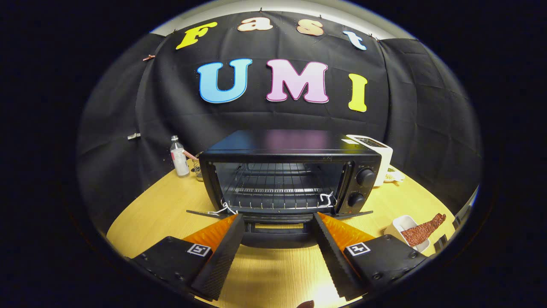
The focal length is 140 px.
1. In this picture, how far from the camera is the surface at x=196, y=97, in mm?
621 mm.
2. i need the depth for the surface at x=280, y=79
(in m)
0.657 m.
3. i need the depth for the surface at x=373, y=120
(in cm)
81.6 cm.
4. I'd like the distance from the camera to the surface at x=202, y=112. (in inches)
26.2 in.
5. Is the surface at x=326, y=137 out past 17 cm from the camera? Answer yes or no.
Yes.
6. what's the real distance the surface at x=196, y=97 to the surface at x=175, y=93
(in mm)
165 mm.
